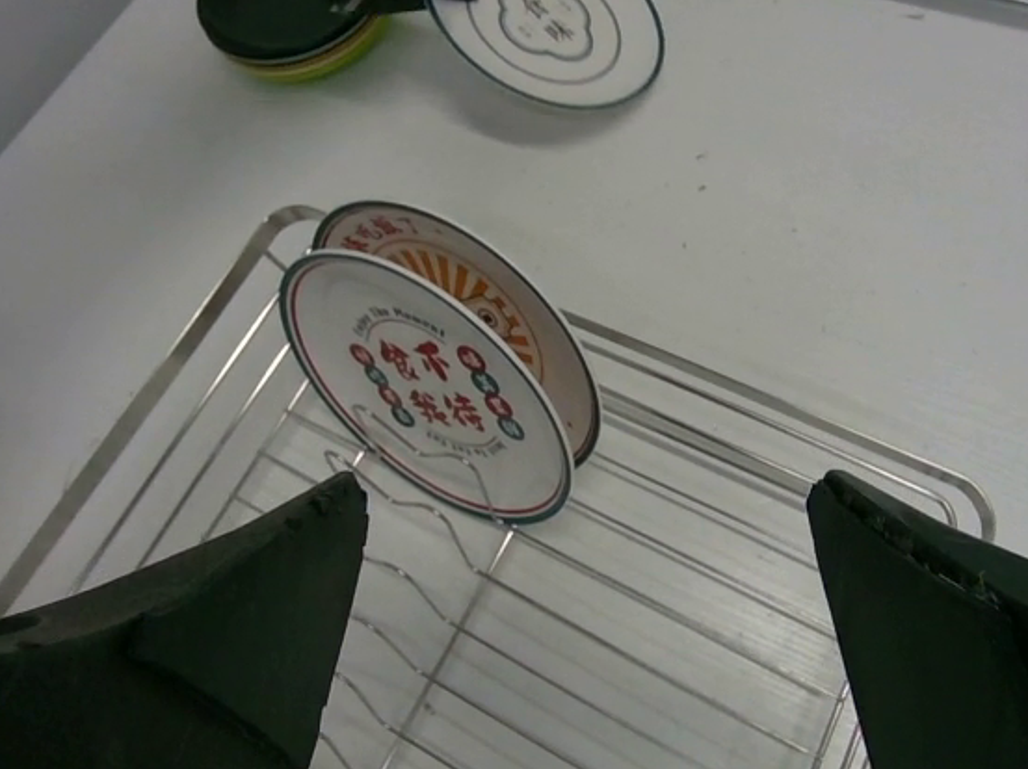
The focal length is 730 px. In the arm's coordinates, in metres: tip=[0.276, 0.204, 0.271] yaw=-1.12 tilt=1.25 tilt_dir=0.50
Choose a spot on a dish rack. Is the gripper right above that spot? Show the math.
Dish rack: at (629, 654)
Going straight down, the gripper lands at: (665, 613)
Gap right in the image ≈ -0.020 m
Gap up in the image ≈ -0.021 m
Image right, in the arm's axes = (cos(yaw), sin(yaw)) = (cos(-1.12), sin(-1.12)) = (0.436, -0.900)
Image up, in the arm's axes = (-sin(yaw), cos(yaw)) = (0.900, 0.436)
Move = gap right × image right + gap up × image up = -0.020 × (0.436, -0.900) + (-0.021) × (0.900, 0.436) = (-0.028, 0.009) m
Target = tip + move = (0.276, 0.204) + (-0.028, 0.009) = (0.248, 0.213) m
Distance to move = √((-0.028)² + 0.009²) = 0.029 m
Lined up (within 0.02 m)? 0.029 ≥ 0.02, so no
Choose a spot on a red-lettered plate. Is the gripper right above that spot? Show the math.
Red-lettered plate: at (393, 353)
Going straight down, the gripper lands at: (665, 613)
Gap right in the image ≈ -0.127 m
Gap up in the image ≈ 0.120 m
Image right, in the arm's axes = (cos(yaw), sin(yaw)) = (cos(-1.12), sin(-1.12)) = (0.436, -0.900)
Image up, in the arm's axes = (-sin(yaw), cos(yaw)) = (0.900, 0.436)
Move = gap right × image right + gap up × image up = -0.127 × (0.436, -0.900) + 0.120 × (0.900, 0.436) = (0.053, 0.167) m
Target = tip + move = (0.276, 0.204) + (0.053, 0.167) = (0.329, 0.371) m
Distance to move = √(0.053² + 0.167²) = 0.175 m
Lined up (within 0.02 m)? 0.175 ≥ 0.02, so no
